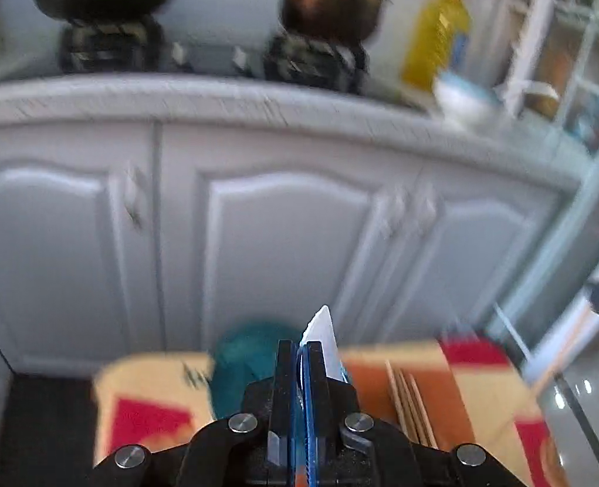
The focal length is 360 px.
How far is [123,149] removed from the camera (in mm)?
458

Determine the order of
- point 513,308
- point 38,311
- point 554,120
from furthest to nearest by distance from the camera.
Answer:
point 513,308, point 554,120, point 38,311

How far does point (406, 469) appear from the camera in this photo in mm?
60

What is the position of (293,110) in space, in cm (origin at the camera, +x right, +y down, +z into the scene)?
(-0.8, -17.9, 46.5)

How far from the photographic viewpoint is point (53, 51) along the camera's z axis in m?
0.581

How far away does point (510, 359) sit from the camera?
0.846 meters

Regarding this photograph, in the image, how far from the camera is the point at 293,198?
581 millimetres

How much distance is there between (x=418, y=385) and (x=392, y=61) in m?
0.940

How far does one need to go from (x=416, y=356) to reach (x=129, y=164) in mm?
495

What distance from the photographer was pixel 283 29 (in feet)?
2.197

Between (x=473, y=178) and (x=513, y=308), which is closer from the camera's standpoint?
(x=473, y=178)

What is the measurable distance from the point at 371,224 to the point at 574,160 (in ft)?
2.033

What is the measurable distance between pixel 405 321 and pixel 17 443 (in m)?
1.028

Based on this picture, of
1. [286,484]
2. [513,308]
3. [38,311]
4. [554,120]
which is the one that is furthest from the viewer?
[513,308]

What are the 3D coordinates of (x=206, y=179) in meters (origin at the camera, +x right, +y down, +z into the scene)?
(-0.139, -0.097, 0.525)

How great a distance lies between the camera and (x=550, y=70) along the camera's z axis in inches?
31.51

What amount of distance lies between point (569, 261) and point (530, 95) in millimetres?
502

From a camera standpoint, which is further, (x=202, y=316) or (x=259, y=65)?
(x=202, y=316)

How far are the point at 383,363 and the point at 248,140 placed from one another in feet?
1.187

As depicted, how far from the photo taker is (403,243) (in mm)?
701

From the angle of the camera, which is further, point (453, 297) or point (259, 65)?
point (453, 297)

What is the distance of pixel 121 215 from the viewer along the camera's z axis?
52.0cm

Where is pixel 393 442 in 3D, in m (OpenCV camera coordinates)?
(0.021, 0.043, 0.069)
